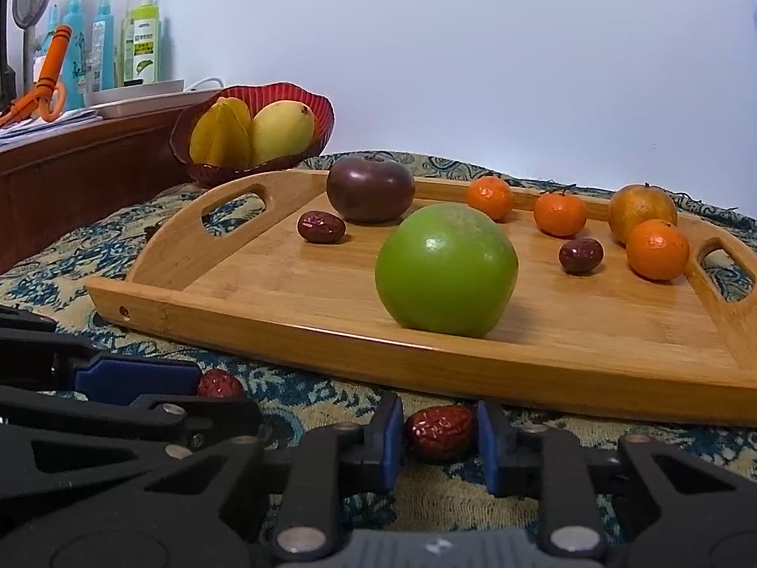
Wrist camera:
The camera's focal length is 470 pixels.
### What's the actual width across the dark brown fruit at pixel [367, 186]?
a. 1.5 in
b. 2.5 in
b

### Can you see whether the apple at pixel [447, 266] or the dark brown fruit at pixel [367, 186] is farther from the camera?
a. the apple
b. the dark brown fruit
b

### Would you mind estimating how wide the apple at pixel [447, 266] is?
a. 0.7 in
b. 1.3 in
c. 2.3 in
c

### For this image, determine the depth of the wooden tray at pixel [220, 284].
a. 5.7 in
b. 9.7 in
b

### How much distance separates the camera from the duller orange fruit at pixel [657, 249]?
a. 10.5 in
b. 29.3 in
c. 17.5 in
a

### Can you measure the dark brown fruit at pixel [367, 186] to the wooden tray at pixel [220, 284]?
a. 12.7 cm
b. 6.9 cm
a

